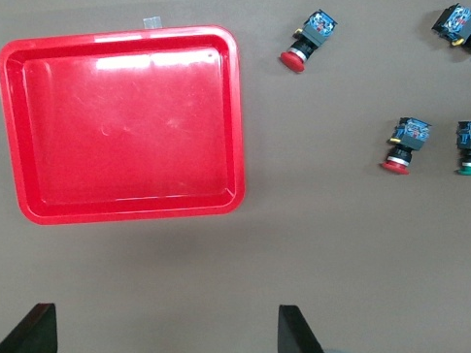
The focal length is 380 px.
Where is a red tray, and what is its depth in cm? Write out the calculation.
Position in the image: (123, 120)
Endpoints: (8, 135), (241, 117)
Size in the image = sqrt((241 - 8)**2 + (135 - 117)**2) = 234 px
Physical size ~ 32.8 cm
Distance from the camera = focal length * physical size / size in the image = 380 * 32.8 / 234 = 53.3 cm
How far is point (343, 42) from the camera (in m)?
0.528
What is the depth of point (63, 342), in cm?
62.0
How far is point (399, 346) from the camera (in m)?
0.619
